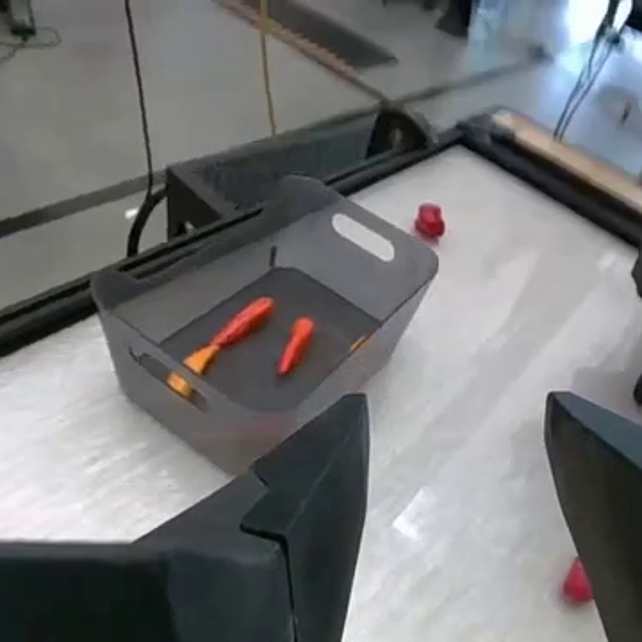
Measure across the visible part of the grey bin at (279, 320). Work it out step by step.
Physical span ≈ 20.8 cm
Opposite edges: (130, 400), (383, 221)
Apparent span = √((383 − 130)² + (400 − 221)²) = 310 px
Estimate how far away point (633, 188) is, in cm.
77.4
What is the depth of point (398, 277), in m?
0.432
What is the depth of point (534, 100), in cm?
361.4
